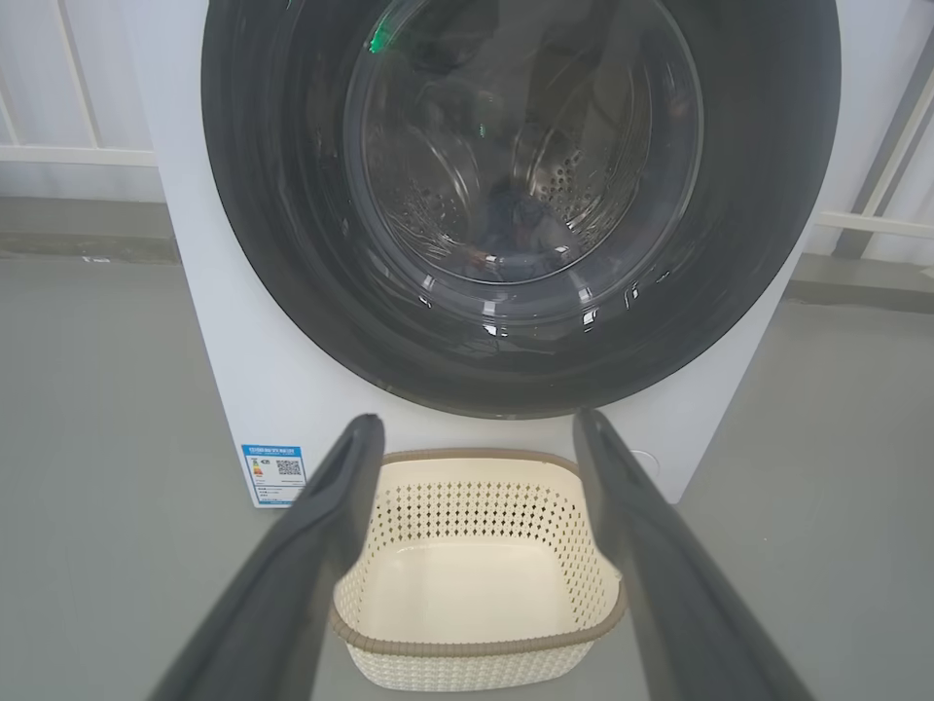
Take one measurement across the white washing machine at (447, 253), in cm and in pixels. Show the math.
Real size ≈ 53.4 cm
Opposite edges: (181, 253), (797, 253)
Size in pixels = 797 - 181 = 616 px
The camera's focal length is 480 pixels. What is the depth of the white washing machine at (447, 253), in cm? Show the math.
Distance from the camera = focal length * real size / size in pixels = 480 * 53.4 / 616 = 41.6 cm
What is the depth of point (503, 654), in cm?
37.4
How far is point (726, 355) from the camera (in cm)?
53.6
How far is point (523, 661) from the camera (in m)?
0.40
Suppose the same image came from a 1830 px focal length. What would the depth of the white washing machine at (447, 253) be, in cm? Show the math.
Distance from the camera = focal length * real size / size in pixels = 1830 * 53.4 / 616 = 158.6 cm
